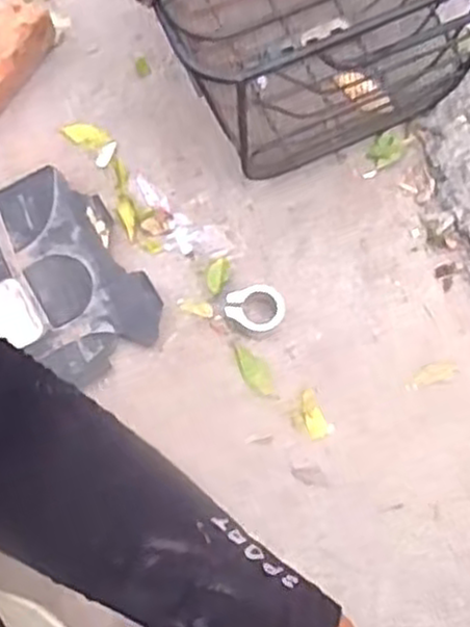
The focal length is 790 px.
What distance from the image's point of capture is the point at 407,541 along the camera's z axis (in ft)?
2.165

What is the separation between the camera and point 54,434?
0.328 metres

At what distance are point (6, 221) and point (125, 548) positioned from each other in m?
0.490

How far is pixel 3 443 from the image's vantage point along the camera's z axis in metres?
0.323

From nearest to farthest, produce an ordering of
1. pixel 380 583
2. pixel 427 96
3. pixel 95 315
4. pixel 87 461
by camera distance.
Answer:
1. pixel 87 461
2. pixel 380 583
3. pixel 95 315
4. pixel 427 96

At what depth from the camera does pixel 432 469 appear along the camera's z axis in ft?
2.233

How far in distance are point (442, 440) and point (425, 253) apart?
0.176 metres

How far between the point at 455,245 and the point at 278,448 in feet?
0.825

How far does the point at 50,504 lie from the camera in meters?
0.324

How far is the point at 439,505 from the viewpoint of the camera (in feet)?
2.201

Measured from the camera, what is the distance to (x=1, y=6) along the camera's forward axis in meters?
0.786

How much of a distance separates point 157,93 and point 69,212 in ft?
0.543

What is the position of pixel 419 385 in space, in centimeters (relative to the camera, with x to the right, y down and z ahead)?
(16.4, 6.6, 70.8)

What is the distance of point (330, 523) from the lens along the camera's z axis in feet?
2.172

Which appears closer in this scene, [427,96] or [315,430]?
[315,430]

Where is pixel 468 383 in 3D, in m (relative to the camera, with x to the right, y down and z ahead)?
(0.206, 0.064, 0.708)

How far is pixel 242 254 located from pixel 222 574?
46.1cm

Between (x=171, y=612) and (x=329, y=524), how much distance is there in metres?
0.355

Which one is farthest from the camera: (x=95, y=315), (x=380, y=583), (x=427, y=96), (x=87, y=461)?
(x=427, y=96)

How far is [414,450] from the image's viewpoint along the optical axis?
0.686 m

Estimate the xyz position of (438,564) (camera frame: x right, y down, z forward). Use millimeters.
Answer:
(170, 211, 654)

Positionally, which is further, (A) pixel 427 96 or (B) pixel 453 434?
(A) pixel 427 96
